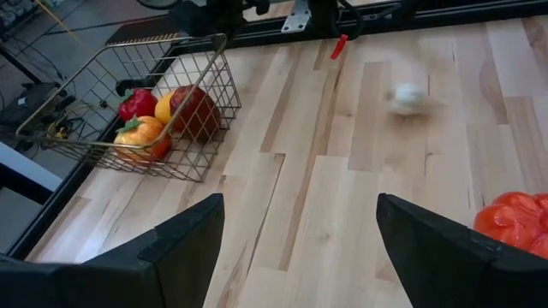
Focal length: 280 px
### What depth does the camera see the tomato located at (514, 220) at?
21.5 centimetres

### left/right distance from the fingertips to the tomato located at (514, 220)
right 17.6 centimetres

